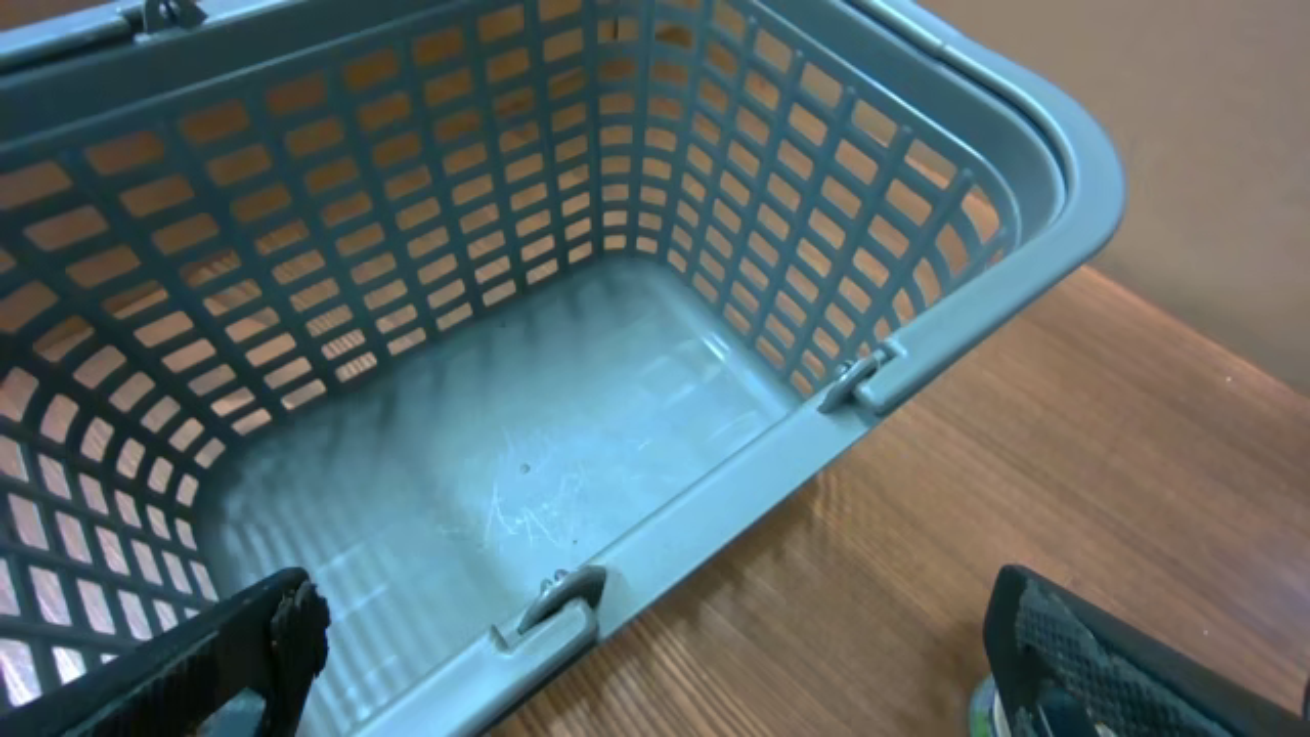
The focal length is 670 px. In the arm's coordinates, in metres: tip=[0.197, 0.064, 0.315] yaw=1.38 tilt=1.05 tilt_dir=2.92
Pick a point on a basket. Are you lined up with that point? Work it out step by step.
Basket: pixel (484, 275)
Spot straight below the gripper: below the image
Offset right in the image ≈ -0.101 m
Offset up in the image ≈ 0.283 m
Image right, in the arm's axes = (cos(yaw), sin(yaw)) = (cos(1.38), sin(1.38)) = (0.190, 0.982)
Image up, in the arm's axes = (-sin(yaw), cos(yaw)) = (-0.982, 0.190)
Move = offset right × image right + offset up × image up = -0.101 × (0.190, 0.982) + 0.283 × (-0.982, 0.190) = (-0.297, -0.045) m
New position = tip + move = (0.197, 0.064) + (-0.297, -0.045) = (-0.100, 0.019) m
Length of the move = √((-0.297)² + (-0.045)²) = 0.300 m
Lined up (within 0.02 m)? 0.300 ≥ 0.02, so no
